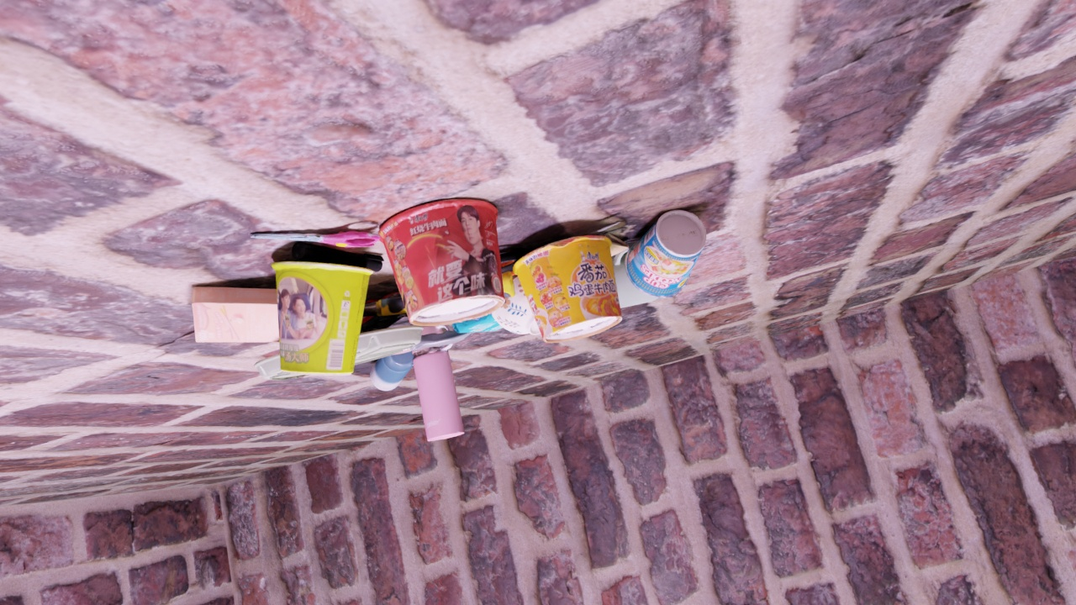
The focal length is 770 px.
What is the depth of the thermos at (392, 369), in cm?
146.5
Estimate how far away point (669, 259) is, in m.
1.016
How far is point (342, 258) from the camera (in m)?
0.872
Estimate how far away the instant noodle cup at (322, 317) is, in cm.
87.1
